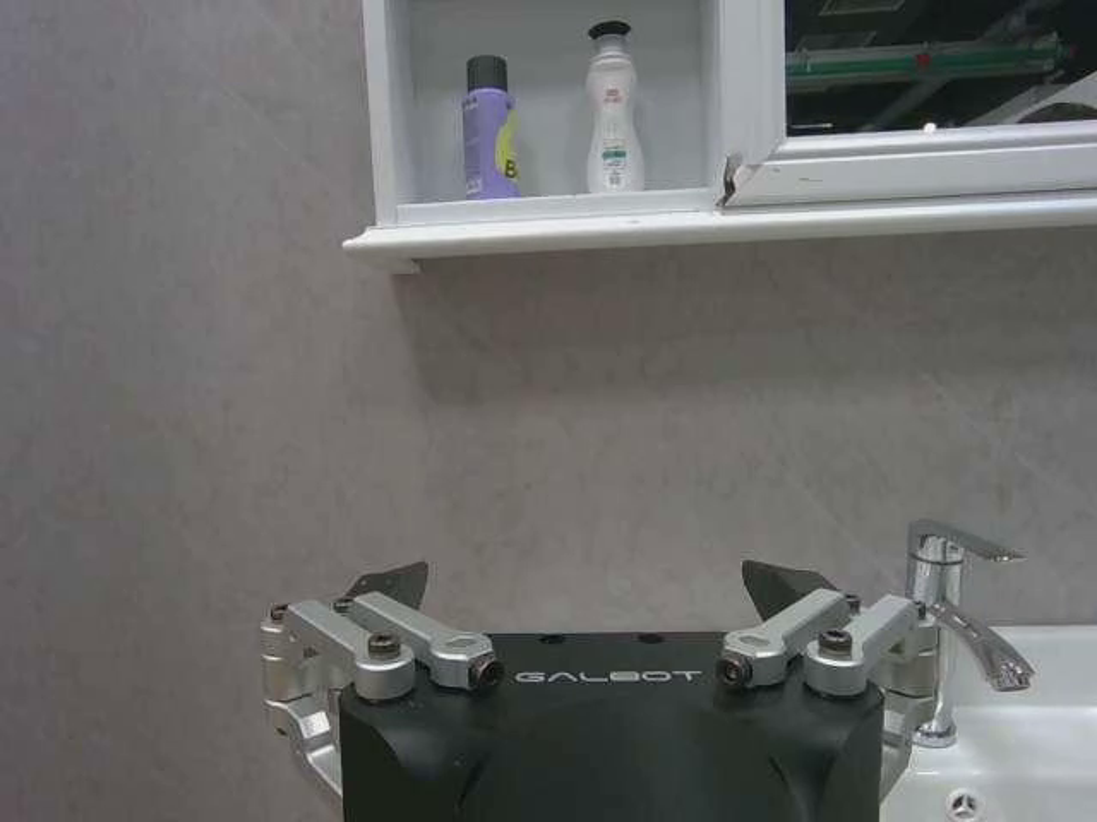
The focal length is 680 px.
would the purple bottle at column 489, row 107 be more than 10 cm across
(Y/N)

N.

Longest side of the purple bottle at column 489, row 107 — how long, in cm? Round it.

Around 12 cm.

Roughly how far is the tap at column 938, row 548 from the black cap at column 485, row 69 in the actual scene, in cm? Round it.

Around 54 cm.

